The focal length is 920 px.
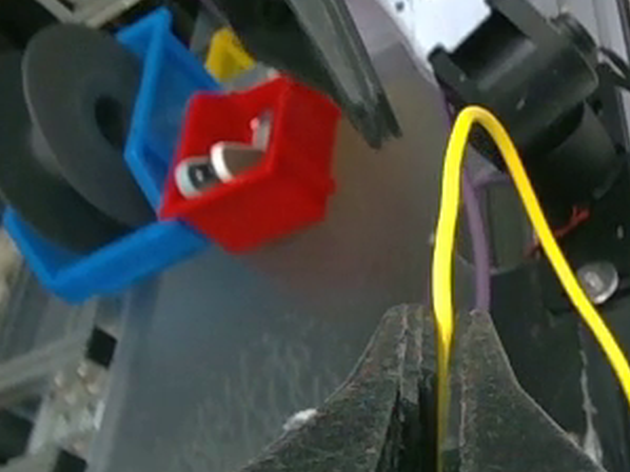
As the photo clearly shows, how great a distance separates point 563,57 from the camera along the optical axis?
19.25 inches

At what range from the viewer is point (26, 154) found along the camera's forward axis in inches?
31.32

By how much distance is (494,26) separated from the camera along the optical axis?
1.653 feet

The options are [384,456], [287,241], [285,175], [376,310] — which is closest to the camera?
[384,456]

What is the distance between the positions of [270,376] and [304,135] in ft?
0.646

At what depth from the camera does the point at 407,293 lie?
25.54 inches

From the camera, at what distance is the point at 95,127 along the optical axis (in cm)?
81.6

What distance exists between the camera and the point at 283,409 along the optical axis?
0.668 metres

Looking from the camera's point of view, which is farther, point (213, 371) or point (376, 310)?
point (213, 371)

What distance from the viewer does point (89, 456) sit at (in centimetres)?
79.1

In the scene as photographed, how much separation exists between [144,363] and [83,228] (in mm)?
127

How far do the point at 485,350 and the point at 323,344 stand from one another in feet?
1.855

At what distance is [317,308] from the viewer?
704 millimetres

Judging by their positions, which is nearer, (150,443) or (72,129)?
(150,443)

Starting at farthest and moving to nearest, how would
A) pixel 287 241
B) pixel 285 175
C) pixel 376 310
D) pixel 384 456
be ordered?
pixel 287 241 → pixel 285 175 → pixel 376 310 → pixel 384 456

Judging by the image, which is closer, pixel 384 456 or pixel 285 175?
pixel 384 456

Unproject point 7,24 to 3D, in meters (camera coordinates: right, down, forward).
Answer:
(-0.843, -0.596, 2.729)

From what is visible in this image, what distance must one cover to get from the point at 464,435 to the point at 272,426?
589 mm

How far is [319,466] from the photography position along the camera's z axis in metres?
0.084

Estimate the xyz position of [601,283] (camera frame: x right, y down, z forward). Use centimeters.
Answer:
(17.3, 2.9, 53.4)

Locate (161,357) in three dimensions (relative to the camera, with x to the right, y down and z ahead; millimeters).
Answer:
(-124, 101, 802)

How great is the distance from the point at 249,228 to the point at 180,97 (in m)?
0.167

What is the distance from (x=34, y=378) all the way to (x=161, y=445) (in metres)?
0.193
